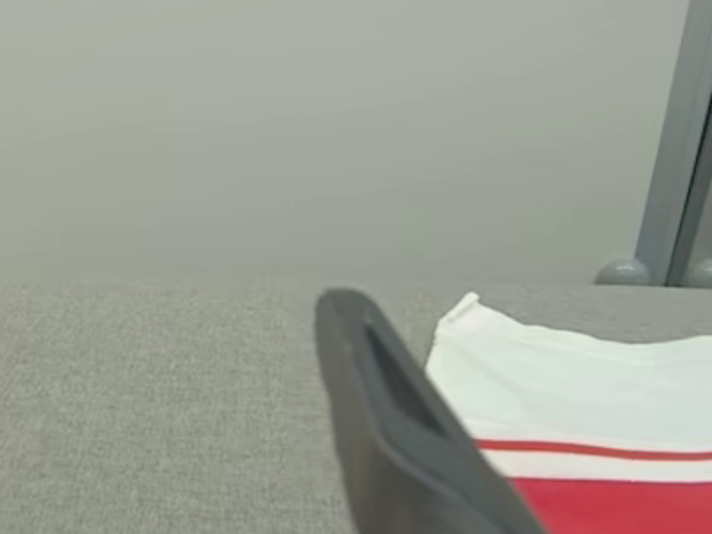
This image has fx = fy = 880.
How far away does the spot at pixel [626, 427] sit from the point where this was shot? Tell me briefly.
Close to 338 mm.
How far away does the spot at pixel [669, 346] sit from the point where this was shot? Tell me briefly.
Close to 397 mm.
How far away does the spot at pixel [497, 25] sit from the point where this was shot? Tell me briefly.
Close to 682 mm.
